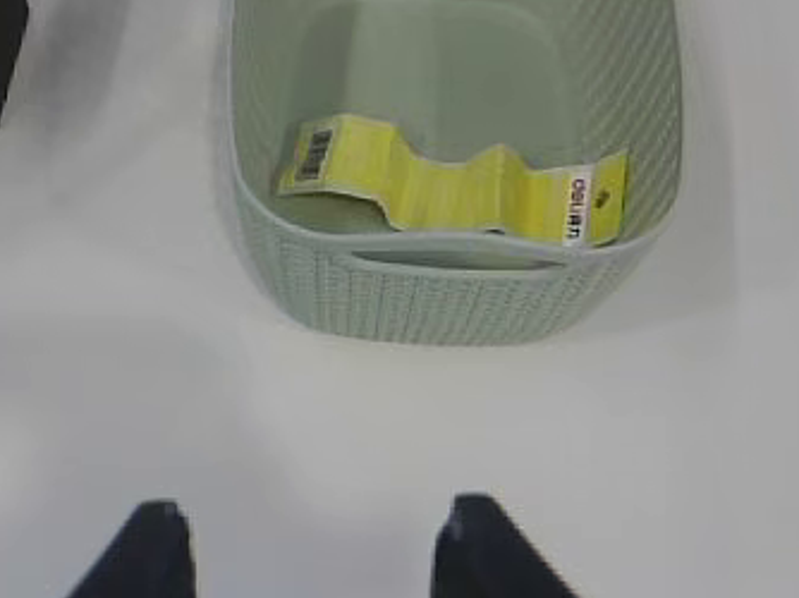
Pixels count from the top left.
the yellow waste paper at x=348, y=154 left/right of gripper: right
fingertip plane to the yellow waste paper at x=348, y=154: 344 mm
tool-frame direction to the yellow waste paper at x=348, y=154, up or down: down
